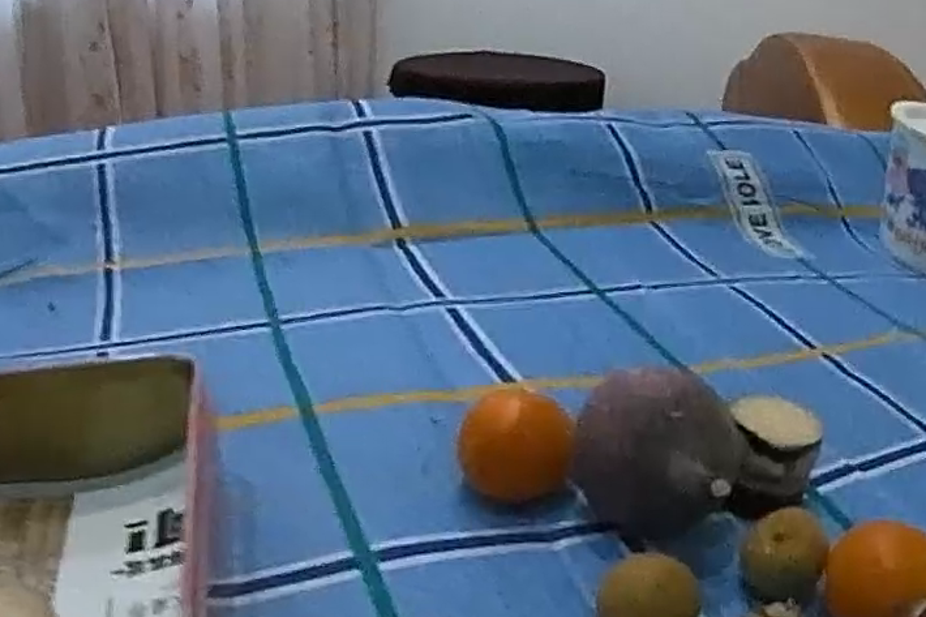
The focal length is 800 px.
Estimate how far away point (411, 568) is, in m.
0.220
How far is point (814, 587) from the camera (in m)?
0.202
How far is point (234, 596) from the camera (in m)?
0.211
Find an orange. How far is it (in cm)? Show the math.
Pixel: (519, 432)
Opposite edges: (515, 385), (515, 504)
Size in pixels = 504 - 385 = 119 px
Real size ~ 3.6 cm
Distance = focal length * real size / size in pixels = 800 * 3.6 / 119 = 24.2 cm
